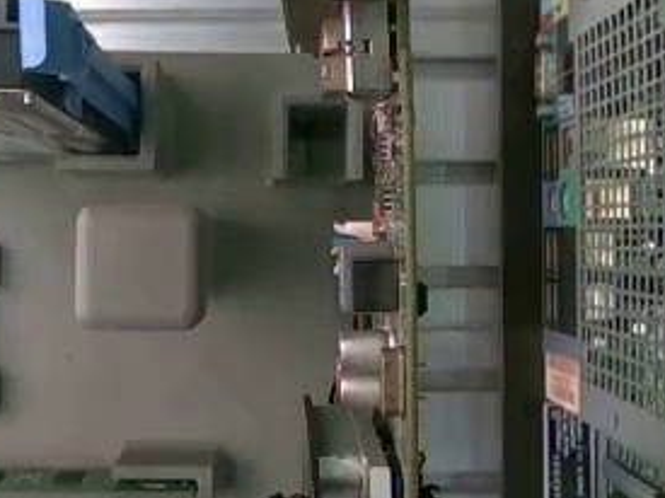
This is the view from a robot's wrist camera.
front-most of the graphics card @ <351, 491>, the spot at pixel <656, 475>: the graphics card @ <351, 491>
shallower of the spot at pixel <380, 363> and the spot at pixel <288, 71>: the spot at pixel <380, 363>
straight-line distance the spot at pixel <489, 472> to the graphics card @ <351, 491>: 24.5 cm
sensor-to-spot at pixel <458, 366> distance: 36.7 cm
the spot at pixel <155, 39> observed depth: 36.2 cm
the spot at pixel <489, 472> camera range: 36.7 cm
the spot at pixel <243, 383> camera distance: 35.9 cm
